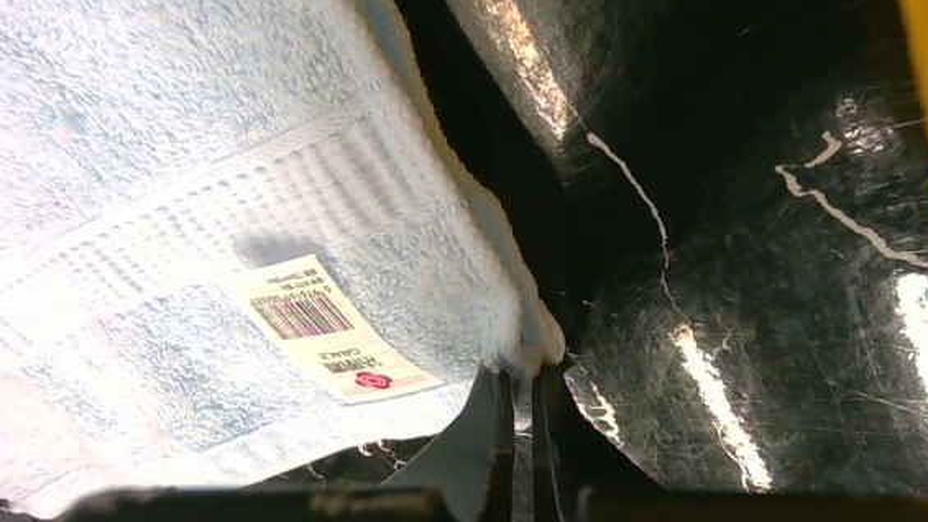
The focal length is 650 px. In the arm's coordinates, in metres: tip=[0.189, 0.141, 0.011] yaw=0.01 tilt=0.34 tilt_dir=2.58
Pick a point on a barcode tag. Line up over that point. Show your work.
Barcode tag: pixel (289, 299)
Spot straight below the gripper: (526, 372)
Offset right in the image: about -0.056 m
Offset up in the image: about 0.014 m
Image right, in the arm's axes = (cos(yaw), sin(yaw)) = (cos(0.01), sin(0.01)) = (1.000, 0.010)
Image up, in the arm's axes = (-sin(yaw), cos(yaw)) = (-0.010, 1.000)
Move = offset right * image right + offset up * image up = -0.056 * (1.000, 0.010) + 0.014 * (-0.010, 1.000) = (-0.056, 0.013) m
Target = tip + move = (0.189, 0.141) + (-0.056, 0.013) = (0.133, 0.154) m
Distance to move = sqrt((-0.056)^2 + 0.013^2) = 0.057 m
Lined up before the move (within 0.02 m)? 0.057 >= 0.02, so no
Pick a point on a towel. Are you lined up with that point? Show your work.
Towel: pixel (217, 115)
Spot straight below the gripper: (526, 372)
Offset right in the image: about -0.059 m
Offset up in the image: about 0.059 m
Image right, in the arm's axes = (cos(yaw), sin(yaw)) = (cos(0.01), sin(0.01)) = (1.000, 0.010)
Image up, in the arm's axes = (-sin(yaw), cos(yaw)) = (-0.010, 1.000)
Move = offset right * image right + offset up * image up = -0.059 * (1.000, 0.010) + 0.059 * (-0.010, 1.000) = (-0.060, 0.058) m
Target = tip + move = (0.189, 0.141) + (-0.060, 0.058) = (0.129, 0.199) m
Distance to move = sqrt((-0.060)^2 + 0.058^2) = 0.083 m
Lined up (within 0.02 m)? 0.083 >= 0.02, so no
